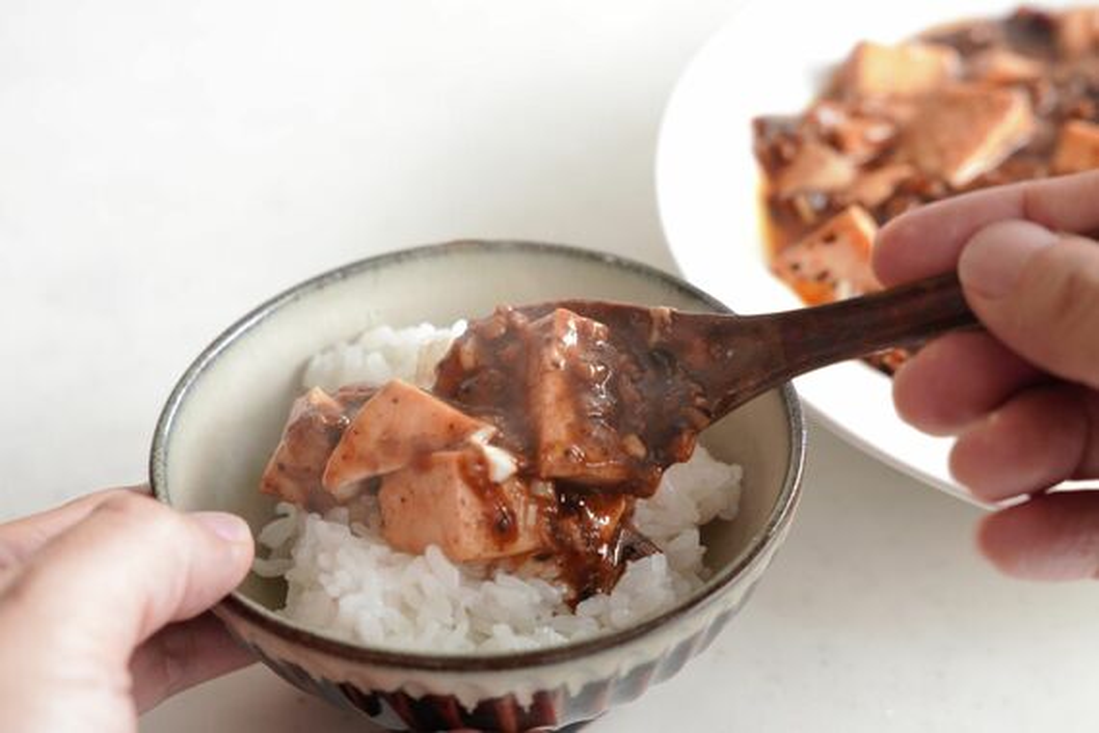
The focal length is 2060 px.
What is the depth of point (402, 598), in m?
0.39
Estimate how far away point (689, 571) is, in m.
0.40
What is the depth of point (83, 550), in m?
0.34
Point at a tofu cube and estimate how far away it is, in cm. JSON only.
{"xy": [571, 400], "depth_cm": 38.4}
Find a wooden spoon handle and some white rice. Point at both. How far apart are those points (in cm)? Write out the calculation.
Wooden spoon handle: at (870, 323), depth ≈ 37.8 cm
White rice: at (463, 593), depth ≈ 38.4 cm
Gap across the image ≈ 9.0 cm
Depth gap = 38.4 − 37.8 = 0.6 cm
Total distance = √(gap across the image² + depth gap²) = √(9.0² + 0.6²) = 9.0 cm
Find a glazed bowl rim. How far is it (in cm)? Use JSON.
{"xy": [496, 656], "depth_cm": 34.3}
